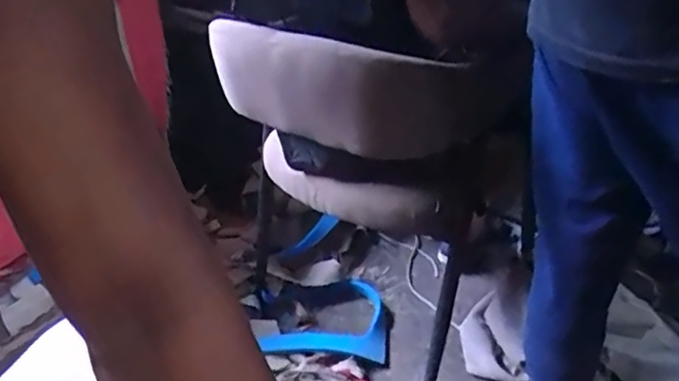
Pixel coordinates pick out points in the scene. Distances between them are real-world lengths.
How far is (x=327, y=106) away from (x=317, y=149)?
141mm

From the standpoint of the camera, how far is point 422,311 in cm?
142.5

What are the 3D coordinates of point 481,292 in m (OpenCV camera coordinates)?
(0.335, 0.242, 1.345)

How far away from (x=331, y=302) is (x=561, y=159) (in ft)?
2.778

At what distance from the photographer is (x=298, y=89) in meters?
0.947

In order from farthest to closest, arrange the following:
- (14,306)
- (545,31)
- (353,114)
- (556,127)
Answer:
(14,306)
(353,114)
(556,127)
(545,31)

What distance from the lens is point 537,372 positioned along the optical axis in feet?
3.285

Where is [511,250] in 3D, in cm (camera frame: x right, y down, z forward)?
(45.0, 15.7, 148.1)

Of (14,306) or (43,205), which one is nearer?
(43,205)

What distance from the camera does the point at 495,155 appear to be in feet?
4.970

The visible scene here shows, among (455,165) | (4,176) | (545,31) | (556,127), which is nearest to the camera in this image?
(4,176)

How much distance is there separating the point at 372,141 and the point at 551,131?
0.258m

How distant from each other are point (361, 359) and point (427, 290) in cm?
31.0

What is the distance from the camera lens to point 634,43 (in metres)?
0.480

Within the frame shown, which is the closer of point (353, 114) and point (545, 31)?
point (545, 31)

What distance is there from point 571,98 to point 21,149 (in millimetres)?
618

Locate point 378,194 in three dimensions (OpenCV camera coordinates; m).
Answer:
(0.068, 0.007, 0.993)

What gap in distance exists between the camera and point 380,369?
4.124 feet

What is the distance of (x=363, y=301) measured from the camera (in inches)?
56.97

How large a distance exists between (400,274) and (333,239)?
15.17 inches

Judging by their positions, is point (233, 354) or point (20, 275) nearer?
point (233, 354)

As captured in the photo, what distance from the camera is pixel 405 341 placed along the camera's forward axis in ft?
4.524

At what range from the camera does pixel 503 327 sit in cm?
125.6
